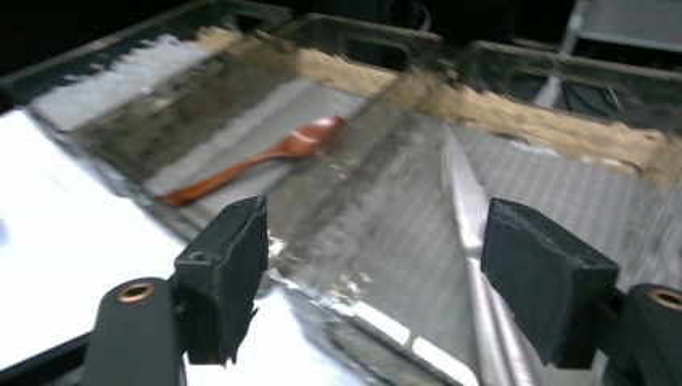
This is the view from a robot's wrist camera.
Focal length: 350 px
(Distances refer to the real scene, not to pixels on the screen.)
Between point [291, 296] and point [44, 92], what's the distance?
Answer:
about 0.384m
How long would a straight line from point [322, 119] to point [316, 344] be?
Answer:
about 0.201m
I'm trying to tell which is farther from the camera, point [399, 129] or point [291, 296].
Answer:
point [399, 129]
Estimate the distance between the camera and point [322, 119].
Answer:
about 0.329m
